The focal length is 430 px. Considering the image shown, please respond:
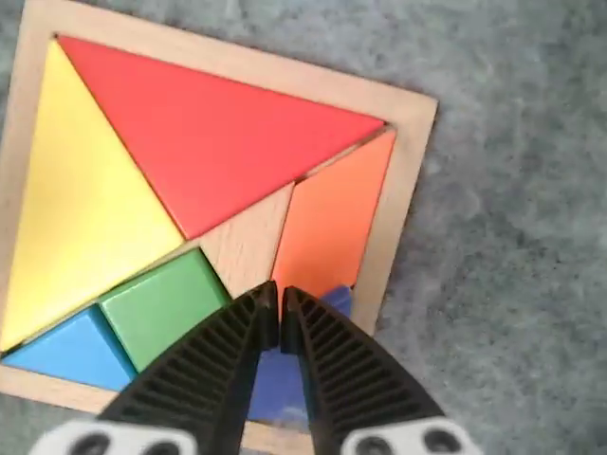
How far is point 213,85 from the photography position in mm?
127

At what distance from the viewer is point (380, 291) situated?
133 millimetres

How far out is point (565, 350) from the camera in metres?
0.14

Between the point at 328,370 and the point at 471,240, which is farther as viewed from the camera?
the point at 471,240

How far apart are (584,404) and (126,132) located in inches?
6.79

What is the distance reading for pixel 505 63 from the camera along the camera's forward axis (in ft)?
0.43

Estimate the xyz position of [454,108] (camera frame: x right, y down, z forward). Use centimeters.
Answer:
(4.8, -3.5, 13.2)

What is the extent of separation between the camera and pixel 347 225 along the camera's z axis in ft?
0.43

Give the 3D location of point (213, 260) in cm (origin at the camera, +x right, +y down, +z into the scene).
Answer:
(-2.7, 1.2, 13.5)

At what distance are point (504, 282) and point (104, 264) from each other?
12.6 cm

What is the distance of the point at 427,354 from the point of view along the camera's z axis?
5.60 inches

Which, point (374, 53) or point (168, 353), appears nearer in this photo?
point (168, 353)

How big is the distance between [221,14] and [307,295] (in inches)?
3.43

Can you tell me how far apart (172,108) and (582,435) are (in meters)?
0.17

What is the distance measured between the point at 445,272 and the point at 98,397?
118mm

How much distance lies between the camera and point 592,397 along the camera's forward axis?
143mm

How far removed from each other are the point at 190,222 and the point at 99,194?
2.9 centimetres

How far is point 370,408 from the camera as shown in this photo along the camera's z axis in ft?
0.27

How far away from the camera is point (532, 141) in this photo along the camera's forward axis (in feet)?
0.44

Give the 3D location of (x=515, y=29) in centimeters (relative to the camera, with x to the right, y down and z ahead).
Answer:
(6.5, -5.7, 12.9)

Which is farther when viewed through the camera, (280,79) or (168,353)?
(280,79)
